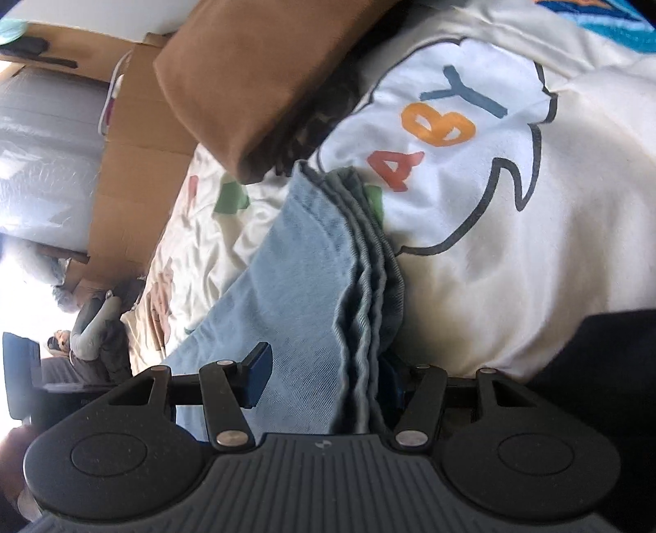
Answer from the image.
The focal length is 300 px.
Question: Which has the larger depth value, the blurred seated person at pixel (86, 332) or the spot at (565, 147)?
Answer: blurred seated person at pixel (86, 332)

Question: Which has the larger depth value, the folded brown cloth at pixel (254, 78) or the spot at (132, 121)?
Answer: spot at (132, 121)

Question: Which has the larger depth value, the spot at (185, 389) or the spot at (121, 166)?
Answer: spot at (121, 166)

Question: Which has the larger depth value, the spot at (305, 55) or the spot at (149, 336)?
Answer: spot at (149, 336)

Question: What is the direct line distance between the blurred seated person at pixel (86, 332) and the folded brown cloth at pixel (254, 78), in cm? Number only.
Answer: 95.2

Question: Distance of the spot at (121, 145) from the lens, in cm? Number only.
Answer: 48.1

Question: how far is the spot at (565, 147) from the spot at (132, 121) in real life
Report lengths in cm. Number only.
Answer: 63.0

